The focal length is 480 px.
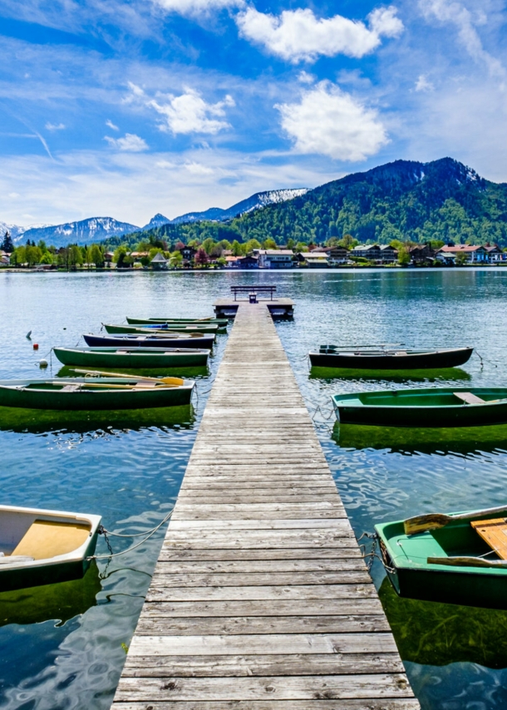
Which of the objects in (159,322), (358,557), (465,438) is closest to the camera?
(358,557)

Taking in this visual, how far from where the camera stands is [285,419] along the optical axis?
13797 millimetres

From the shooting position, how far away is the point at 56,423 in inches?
716

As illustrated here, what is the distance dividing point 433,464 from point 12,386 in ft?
52.0

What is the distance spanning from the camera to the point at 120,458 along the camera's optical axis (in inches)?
580

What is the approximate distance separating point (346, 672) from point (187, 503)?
179 inches

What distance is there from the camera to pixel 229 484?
9.75 metres

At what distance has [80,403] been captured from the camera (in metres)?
18.2

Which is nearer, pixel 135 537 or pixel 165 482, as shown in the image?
pixel 135 537

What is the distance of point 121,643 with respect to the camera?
750 centimetres

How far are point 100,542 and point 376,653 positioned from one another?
674cm

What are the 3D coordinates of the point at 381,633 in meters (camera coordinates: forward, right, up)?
(5.71, 1.53, -3.32)

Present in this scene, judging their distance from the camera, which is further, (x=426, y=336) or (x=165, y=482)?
(x=426, y=336)

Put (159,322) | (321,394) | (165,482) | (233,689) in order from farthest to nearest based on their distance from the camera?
(159,322) > (321,394) > (165,482) > (233,689)

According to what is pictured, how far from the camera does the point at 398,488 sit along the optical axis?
1273cm

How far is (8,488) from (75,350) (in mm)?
14049

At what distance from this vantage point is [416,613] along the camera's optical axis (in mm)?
8273

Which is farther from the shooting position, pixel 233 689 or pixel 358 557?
pixel 358 557

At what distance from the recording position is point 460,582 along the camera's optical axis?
7.27 metres

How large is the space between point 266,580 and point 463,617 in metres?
3.84

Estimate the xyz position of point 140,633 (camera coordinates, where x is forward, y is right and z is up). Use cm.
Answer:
(568, -134, -330)

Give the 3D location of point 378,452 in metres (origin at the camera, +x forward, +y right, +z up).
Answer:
(15.20, 3.96, -3.09)

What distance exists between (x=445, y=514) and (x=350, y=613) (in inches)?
129
